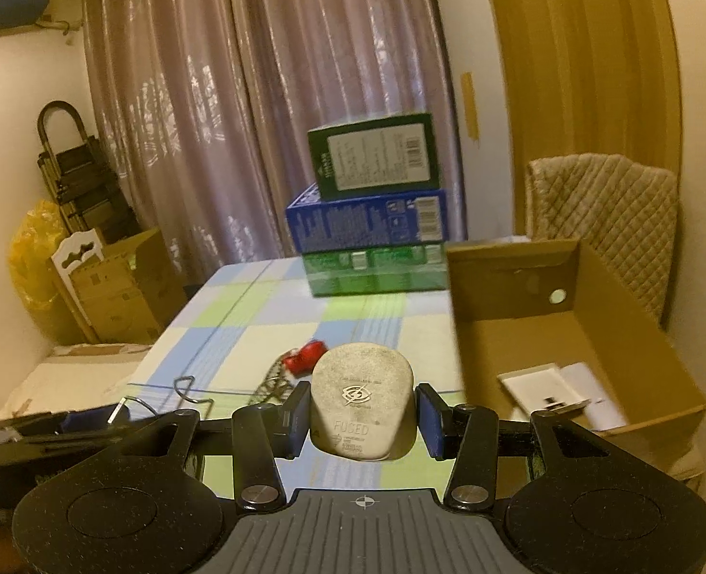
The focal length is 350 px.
In camera coordinates, the spot at (589, 307) has a depth of forty-four centimetres.
Looking through the camera, the spot at (184, 391) is about fifty-three centimetres away.
The spot at (148, 389) appears at a camera distance of fifty-five centimetres.
Looking through the camera, the spot at (442, 216) is about fifty-seven centimetres away.
